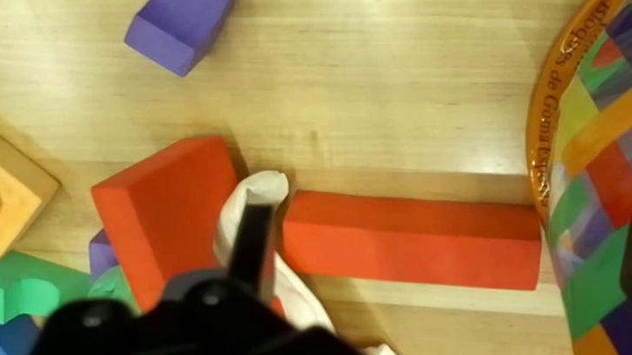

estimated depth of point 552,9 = 33.1cm
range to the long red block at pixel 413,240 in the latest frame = 37.1cm
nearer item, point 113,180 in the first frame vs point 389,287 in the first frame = Point 113,180 in the first frame
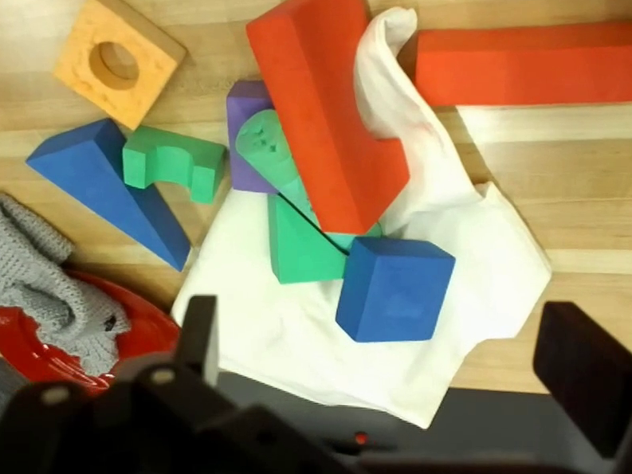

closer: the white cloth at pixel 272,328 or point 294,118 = Point 294,118
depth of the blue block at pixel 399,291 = 45.3cm
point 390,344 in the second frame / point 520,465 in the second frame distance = 44.8cm
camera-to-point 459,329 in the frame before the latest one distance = 44.5cm
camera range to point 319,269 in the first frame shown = 39.0cm
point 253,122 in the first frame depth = 39.3cm
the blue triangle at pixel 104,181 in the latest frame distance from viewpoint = 48.6cm
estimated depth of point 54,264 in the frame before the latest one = 49.3cm
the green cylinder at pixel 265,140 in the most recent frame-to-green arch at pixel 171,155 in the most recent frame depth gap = 9.3cm
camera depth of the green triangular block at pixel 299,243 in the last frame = 47.0cm
